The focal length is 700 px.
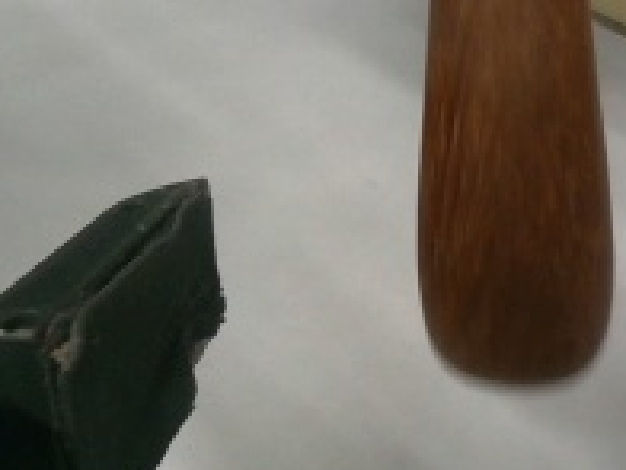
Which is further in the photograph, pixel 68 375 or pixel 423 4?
pixel 423 4

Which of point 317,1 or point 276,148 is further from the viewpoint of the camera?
point 317,1

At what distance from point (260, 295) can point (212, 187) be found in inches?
1.93

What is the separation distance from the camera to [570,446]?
0.544 feet

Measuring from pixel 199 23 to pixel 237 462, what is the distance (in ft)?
0.62

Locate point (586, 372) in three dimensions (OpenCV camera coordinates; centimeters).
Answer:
(7.1, 3.6, 17.5)

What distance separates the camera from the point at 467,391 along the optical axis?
18.0 centimetres

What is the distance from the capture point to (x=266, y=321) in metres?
0.21

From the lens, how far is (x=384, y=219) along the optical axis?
21.9cm

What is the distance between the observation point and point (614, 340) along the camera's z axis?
0.18m

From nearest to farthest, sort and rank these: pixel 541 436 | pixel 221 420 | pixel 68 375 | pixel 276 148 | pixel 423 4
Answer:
pixel 68 375 < pixel 541 436 < pixel 221 420 < pixel 276 148 < pixel 423 4

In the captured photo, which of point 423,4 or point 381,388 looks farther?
point 423,4

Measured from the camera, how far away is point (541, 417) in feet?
0.56

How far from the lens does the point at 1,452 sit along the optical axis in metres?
0.07

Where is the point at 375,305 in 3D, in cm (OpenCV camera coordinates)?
(1.9, 2.0, 20.1)

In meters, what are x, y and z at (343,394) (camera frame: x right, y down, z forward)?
(0.009, 0.042, 0.188)

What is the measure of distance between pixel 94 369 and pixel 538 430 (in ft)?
0.43

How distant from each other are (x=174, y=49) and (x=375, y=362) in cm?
16.8

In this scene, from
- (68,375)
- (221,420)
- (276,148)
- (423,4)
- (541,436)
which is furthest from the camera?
(423,4)

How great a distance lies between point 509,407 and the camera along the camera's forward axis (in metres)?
0.17

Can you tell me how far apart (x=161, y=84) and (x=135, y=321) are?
0.22 metres

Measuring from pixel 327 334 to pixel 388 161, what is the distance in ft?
0.21

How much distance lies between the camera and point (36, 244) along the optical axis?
0.24m
